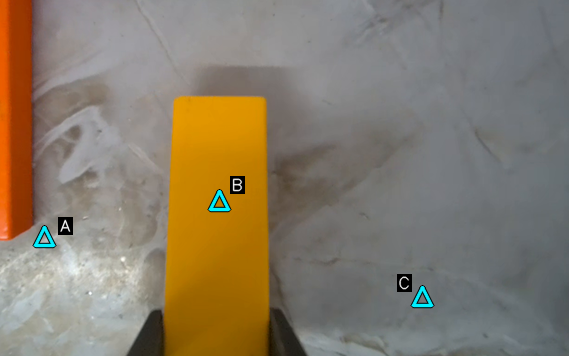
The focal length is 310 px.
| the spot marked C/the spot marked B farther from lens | the spot marked C |
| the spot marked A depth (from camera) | 11 centimetres |
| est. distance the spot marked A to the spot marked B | 8 centimetres |
